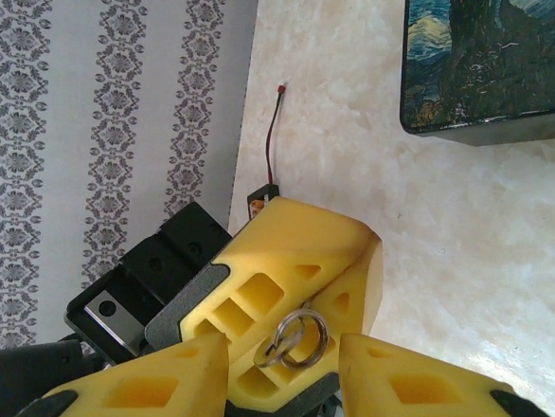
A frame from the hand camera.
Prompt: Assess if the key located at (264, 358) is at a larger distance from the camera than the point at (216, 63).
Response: no

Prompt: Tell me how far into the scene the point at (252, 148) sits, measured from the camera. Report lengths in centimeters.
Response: 64.0 cm or so.

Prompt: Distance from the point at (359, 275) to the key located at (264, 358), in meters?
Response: They're about 0.037 m apart.

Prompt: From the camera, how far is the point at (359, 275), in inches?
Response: Estimated at 3.7 in.

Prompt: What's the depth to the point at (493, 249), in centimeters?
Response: 29.6 cm.

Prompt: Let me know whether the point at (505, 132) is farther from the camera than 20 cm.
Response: yes

